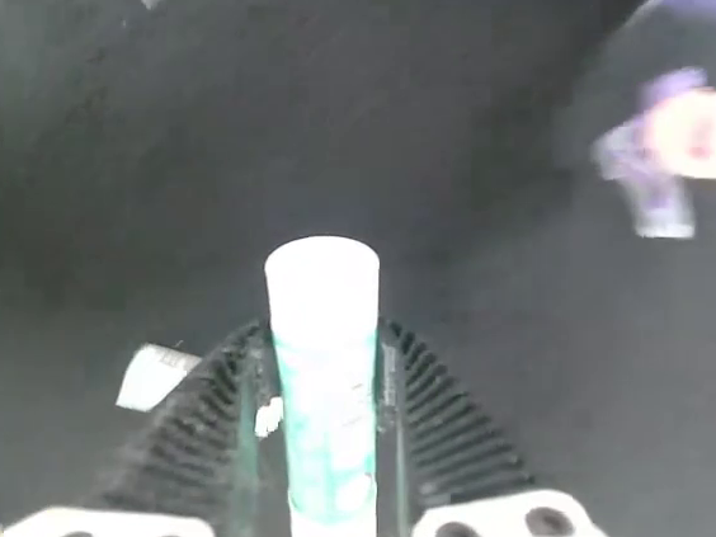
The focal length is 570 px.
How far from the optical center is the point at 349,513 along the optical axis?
135 millimetres

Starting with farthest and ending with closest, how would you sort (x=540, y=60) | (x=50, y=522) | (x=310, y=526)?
(x=540, y=60)
(x=310, y=526)
(x=50, y=522)

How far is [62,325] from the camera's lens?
0.220 m

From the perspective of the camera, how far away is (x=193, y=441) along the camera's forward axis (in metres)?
0.096

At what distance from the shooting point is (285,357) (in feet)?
0.397

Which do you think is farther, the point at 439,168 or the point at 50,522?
the point at 439,168

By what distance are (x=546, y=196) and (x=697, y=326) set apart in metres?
0.085

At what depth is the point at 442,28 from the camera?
0.193 meters

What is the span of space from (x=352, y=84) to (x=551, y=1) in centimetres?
7.1

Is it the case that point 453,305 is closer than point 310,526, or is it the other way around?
point 310,526

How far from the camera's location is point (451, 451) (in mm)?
93

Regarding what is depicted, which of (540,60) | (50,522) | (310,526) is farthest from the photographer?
(540,60)

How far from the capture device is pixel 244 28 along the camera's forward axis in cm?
19.6

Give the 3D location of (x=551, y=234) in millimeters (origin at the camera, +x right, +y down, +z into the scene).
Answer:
(74, -13, 216)

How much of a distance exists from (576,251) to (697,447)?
0.355 feet

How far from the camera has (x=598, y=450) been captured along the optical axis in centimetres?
24.2

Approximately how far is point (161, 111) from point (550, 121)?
0.135 meters

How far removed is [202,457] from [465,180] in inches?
5.75

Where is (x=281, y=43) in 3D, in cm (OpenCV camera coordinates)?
(-2.6, -7.7, 19.7)

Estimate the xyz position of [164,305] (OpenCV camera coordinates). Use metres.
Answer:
(-0.073, 0.014, 0.221)

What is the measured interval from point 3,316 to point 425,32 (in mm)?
183

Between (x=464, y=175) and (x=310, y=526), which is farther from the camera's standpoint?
(x=464, y=175)

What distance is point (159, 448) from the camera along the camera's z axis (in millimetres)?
93
